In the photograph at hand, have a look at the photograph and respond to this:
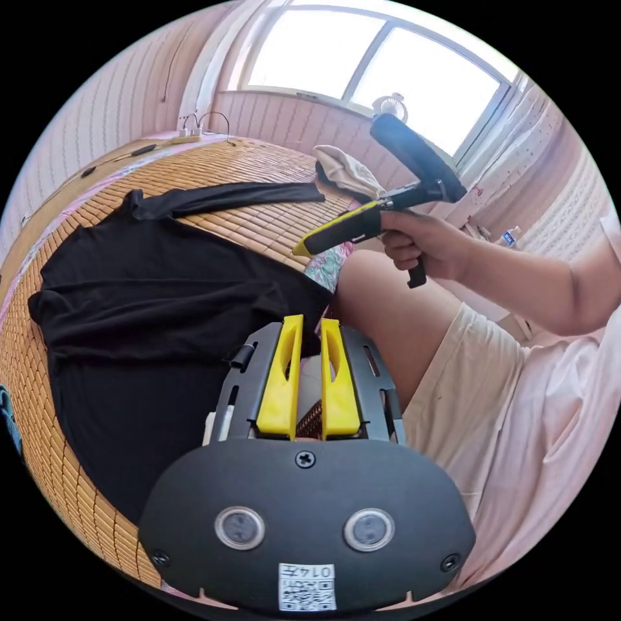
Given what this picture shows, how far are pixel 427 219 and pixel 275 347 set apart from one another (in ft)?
0.59

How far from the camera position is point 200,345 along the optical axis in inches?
6.93

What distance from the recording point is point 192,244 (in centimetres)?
23.8

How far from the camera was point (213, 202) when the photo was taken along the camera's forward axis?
0.967ft

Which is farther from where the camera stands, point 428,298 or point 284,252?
point 284,252

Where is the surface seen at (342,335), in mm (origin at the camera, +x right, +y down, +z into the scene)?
(17, 11, 103)

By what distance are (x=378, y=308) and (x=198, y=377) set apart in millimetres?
250

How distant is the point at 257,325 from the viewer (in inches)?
8.32

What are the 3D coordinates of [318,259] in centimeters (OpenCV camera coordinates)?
(1.0, -10.3, 31.9)

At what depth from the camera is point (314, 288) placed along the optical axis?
0.874 ft

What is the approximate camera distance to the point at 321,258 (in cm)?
32.4

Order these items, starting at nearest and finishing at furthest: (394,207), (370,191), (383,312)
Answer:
(394,207), (383,312), (370,191)

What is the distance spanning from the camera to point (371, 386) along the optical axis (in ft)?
0.24

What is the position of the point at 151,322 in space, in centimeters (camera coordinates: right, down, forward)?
(-19.3, 0.7, 16.5)

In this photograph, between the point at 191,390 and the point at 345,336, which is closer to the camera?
the point at 345,336

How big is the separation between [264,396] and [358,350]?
52mm

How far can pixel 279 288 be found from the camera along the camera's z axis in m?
0.25

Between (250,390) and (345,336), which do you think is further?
(345,336)

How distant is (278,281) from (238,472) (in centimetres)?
23.5

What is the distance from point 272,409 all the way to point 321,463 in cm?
2.9

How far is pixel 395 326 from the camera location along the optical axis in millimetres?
234

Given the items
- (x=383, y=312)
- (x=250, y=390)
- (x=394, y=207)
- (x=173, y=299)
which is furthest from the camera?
(x=383, y=312)

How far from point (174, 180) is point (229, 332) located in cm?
50.9
